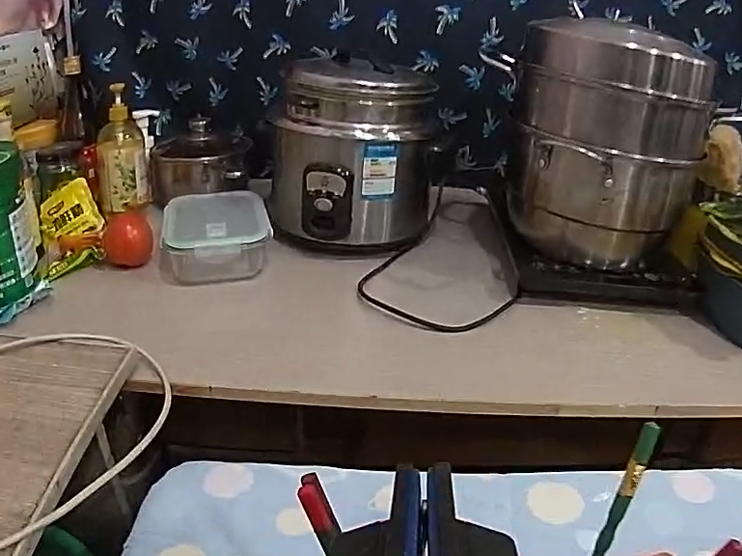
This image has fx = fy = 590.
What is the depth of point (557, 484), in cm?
54.1
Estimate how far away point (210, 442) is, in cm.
69.7
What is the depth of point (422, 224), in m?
0.905
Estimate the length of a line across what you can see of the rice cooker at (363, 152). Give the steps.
Actual size ≈ 24.4 cm
Edge pixels: (273, 151), (441, 153)
Apparent size = √((441 − 273)² + (153 − 151)²) = 168 px
